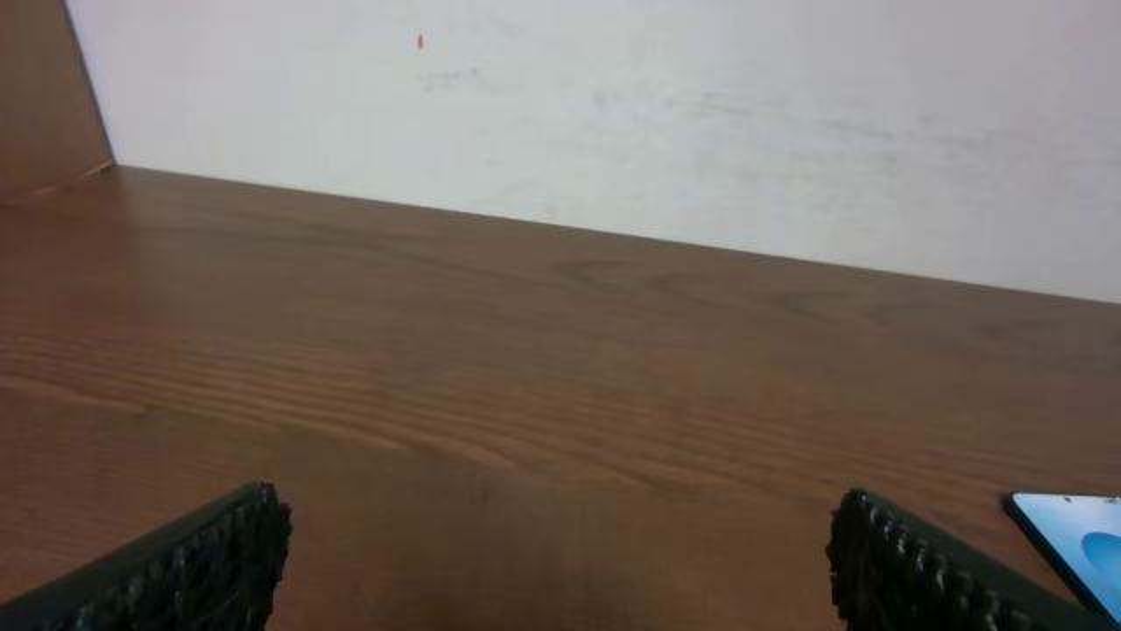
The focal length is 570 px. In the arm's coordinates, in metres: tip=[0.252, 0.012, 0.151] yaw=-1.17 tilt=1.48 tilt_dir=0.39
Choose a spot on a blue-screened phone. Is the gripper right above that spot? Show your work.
Blue-screened phone: pixel (1069, 523)
Where the gripper would land: below the picture
Gap right in the picture: about 0.300 m
Gap up in the picture: about 0.147 m
Picture right, in the arm's axes = (cos(yaw), sin(yaw)) = (cos(-1.17), sin(-1.17)) = (0.390, -0.921)
Picture up, in the arm's axes = (-sin(yaw), cos(yaw)) = (0.921, 0.390)
Move = gap right * picture right + gap up * picture up = 0.300 * (0.390, -0.921) + 0.147 * (0.921, 0.390) = (0.252, -0.219) m
Target = tip + move = (0.252, 0.012) + (0.252, -0.219) = (0.504, -0.207) m
Length of the move = sqrt(0.252^2 + (-0.219)^2) = 0.334 m
Lined up (within 0.02 m)? 0.334 >= 0.02, so no
